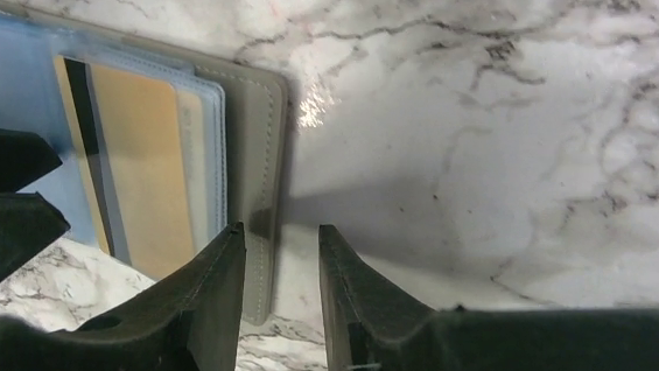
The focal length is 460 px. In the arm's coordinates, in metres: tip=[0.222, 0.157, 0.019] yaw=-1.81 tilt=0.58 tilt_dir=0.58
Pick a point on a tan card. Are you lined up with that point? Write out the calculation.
Tan card: at (138, 111)
Where the gripper would land: (292, 222)
Offset right in the image ≈ -0.048 m
Offset up in the image ≈ 0.038 m
Image right, in the arm's axes = (cos(yaw), sin(yaw)) = (cos(-1.81), sin(-1.81)) = (-0.237, -0.972)
Image up, in the arm's axes = (-sin(yaw), cos(yaw)) = (0.972, -0.237)
Move = offset right × image right + offset up × image up = -0.048 × (-0.237, -0.972) + 0.038 × (0.972, -0.237) = (0.048, 0.038) m
New position = tip + move = (0.222, 0.157) + (0.048, 0.038) = (0.270, 0.195) m
Length of the move = √(0.048² + 0.038²) = 0.061 m
Lined up (within 0.02 m)? 0.061 ≥ 0.02, so no
